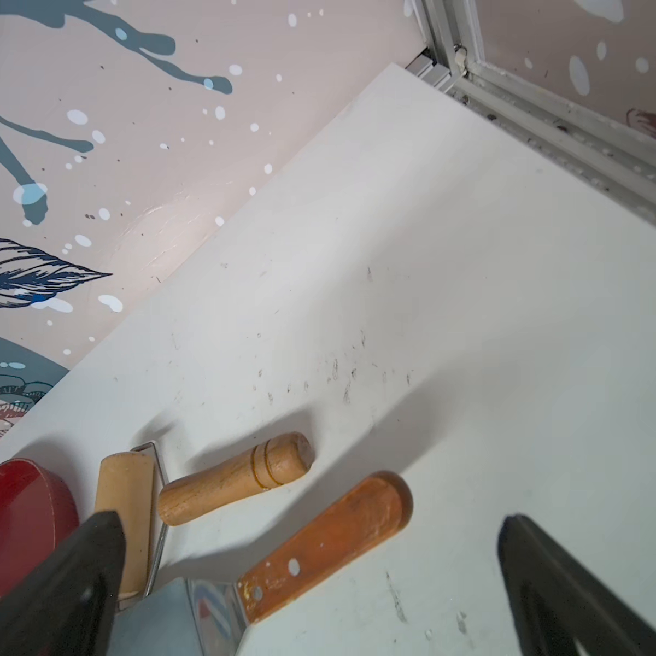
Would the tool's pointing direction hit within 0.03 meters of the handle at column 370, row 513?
no
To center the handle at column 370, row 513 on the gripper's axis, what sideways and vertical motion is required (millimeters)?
You'd move 19 millimeters right and 64 millimeters down.
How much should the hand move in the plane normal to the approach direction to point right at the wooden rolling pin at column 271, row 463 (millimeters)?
Move 36 millimeters left and 88 millimeters down.
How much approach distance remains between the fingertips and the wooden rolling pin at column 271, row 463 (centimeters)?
10.8 centimeters forward.
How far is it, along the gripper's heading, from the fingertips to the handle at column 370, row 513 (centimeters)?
Roughly 5.5 centimeters.
